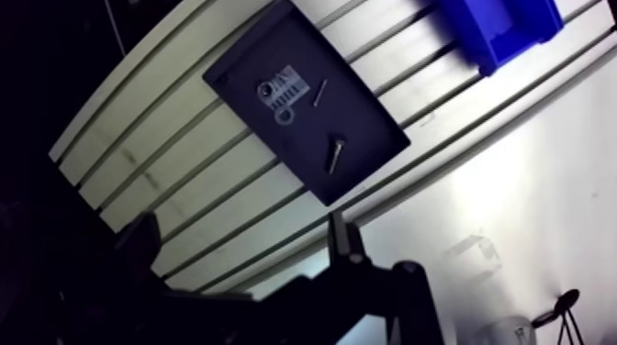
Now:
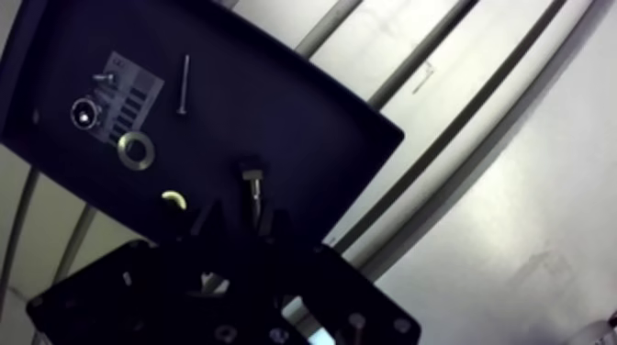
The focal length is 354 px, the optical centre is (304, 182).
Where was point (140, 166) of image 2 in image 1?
[283, 123]
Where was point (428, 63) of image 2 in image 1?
[432, 114]
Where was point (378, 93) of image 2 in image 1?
[404, 121]
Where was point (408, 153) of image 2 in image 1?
[411, 154]
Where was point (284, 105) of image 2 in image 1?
[361, 115]
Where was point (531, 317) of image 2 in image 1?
[467, 282]
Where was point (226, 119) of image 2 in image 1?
[333, 114]
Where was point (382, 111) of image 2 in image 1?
[404, 130]
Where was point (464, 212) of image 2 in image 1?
[433, 192]
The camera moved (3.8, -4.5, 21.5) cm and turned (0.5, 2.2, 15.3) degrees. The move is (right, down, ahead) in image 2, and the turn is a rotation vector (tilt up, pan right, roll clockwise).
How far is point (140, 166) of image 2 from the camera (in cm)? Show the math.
Match in image 1: (283, 123)
Lens distortion: too large to triangulate
Depth by eye ≈ 18.6 cm
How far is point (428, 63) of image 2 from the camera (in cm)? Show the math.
Match in image 1: (432, 114)
Lens distortion: too large to triangulate
Depth by eye ≈ 18.7 cm
